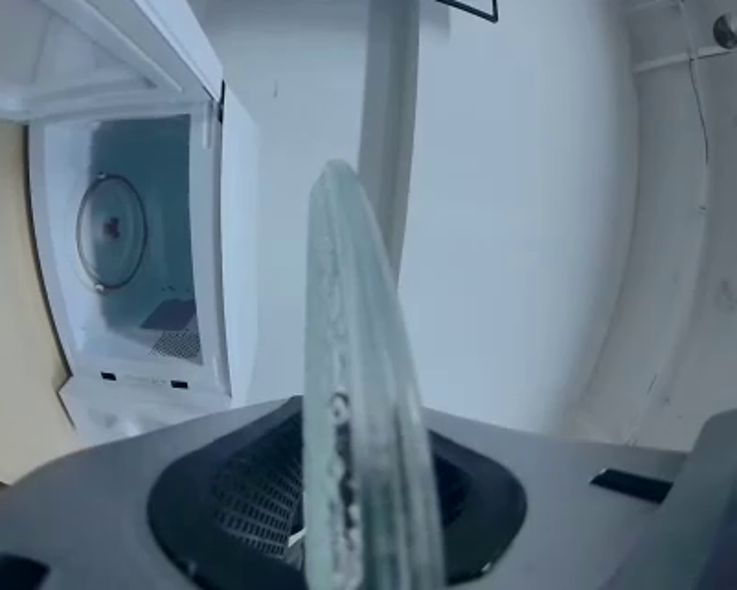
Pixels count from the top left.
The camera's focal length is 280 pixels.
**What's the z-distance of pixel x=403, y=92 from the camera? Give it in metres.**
Roughly 0.932m.

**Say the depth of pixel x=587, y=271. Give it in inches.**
Close to 53.6in.

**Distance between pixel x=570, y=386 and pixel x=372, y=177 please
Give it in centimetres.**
About 184.3cm apart.

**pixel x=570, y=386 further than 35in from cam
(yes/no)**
Yes.

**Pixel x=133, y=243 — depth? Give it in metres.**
It's roughly 0.374m from the lens.

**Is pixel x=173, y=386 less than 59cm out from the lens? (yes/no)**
Yes.

